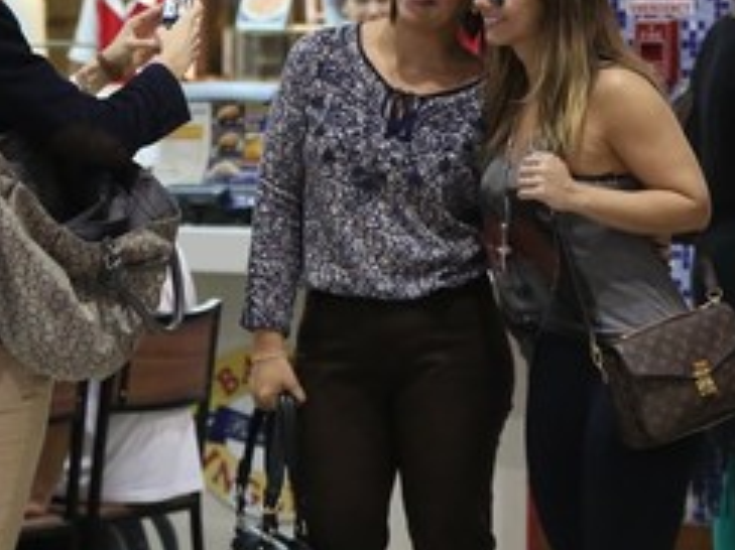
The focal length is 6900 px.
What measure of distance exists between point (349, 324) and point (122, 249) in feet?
4.85

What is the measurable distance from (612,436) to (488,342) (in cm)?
71

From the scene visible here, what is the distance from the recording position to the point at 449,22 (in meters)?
13.4

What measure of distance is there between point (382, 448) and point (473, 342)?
1.02ft

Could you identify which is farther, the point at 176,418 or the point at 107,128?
the point at 176,418

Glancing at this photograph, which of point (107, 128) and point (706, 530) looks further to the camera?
point (706, 530)

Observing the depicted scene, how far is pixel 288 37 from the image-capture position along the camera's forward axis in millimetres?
22052

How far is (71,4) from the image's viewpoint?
2453 cm

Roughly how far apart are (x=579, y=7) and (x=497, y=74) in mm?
393

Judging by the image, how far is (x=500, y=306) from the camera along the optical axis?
43.7 feet

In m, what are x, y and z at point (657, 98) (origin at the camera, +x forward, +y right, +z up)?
(12.98, 0.55, 0.33)

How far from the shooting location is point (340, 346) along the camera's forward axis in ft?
44.1

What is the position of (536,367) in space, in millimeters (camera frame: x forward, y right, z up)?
(13092, 322, -175)

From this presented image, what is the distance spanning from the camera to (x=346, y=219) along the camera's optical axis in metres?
13.4

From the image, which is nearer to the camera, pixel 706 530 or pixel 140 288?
pixel 140 288

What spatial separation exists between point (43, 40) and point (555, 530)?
437 inches

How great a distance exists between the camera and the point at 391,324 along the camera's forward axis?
13379 mm

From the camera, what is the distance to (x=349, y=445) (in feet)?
44.3

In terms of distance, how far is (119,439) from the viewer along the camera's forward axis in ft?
56.0

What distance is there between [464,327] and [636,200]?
75 cm

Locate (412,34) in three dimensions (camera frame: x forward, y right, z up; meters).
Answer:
(13.46, 0.09, 0.47)
